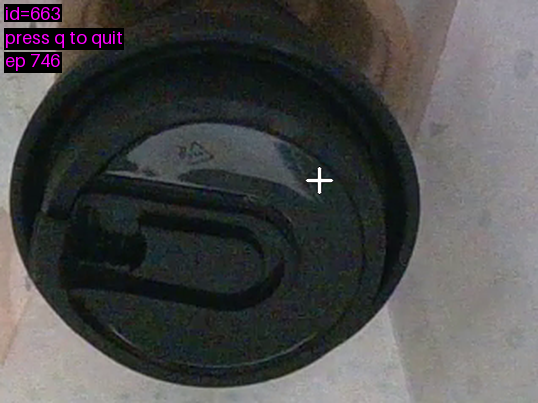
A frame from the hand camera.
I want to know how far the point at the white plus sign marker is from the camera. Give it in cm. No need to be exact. ~14 cm
